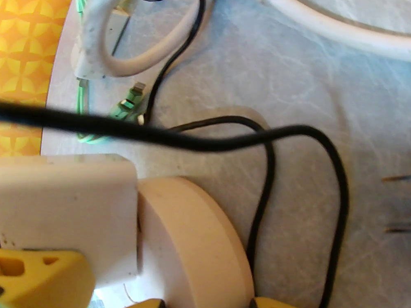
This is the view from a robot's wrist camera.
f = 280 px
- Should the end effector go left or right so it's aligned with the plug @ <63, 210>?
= left
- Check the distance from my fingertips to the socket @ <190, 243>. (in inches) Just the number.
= 0.9
